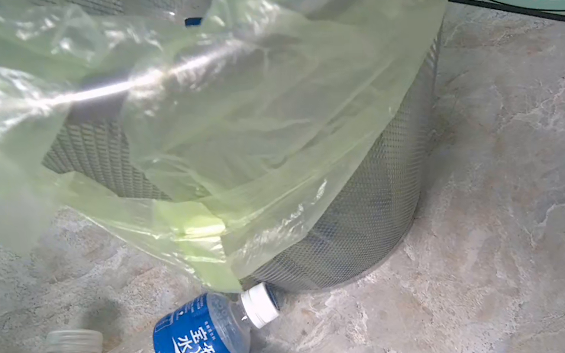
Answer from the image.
Input: What's the distance to the spot at (162, 291) from the camera position? Use cm. Roughly is fine.
Output: 41
Input: Compared with the blue-label bottle located at (202, 341), is the spot at (277, 171) farther from the camera? Write 1 for yes and 0 for no.
Output: 0
Input: What depth does the camera see the spot at (545, 10) at? Use cm. Roughly is fine.
Output: 44
Input: For this image, is the spot at (228, 114) less than 6 cm away from the camera? Write 1 for yes and 0 for no.
Output: 0
